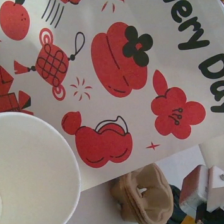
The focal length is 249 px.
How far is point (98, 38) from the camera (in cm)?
20.0
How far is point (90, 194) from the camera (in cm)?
37.2
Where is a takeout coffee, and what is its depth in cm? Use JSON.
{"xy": [12, 171], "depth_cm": 22.7}
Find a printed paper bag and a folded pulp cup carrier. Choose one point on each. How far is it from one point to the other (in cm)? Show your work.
Printed paper bag: pixel (125, 71), depth ≈ 19.7 cm
Folded pulp cup carrier: pixel (147, 193), depth ≈ 43.7 cm
Difference in the image plane ≈ 15.5 cm
Depth difference = 43.7 − 19.7 = 24.0 cm
Distance = √(difference in the image plane² + depth difference²) = √(15.5² + 24.0²) = 28.6 cm
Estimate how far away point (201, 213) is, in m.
0.185
